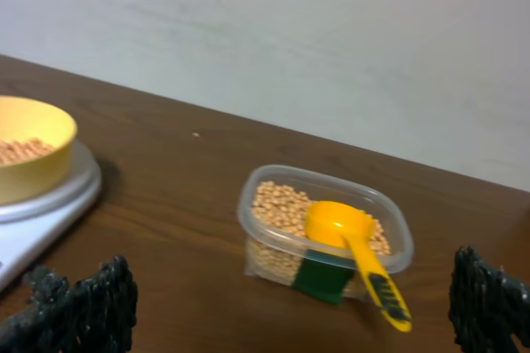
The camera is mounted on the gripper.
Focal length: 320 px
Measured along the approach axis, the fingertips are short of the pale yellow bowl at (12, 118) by 22.5 cm.
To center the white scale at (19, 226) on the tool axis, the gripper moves 21.9 cm to the left and 7.5 cm down.
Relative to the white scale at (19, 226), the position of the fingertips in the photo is lower.
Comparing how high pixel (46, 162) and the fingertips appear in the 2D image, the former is higher.
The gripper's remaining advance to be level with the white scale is 14.4 cm.
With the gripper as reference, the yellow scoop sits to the right.
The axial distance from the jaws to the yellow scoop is 19.7 cm.
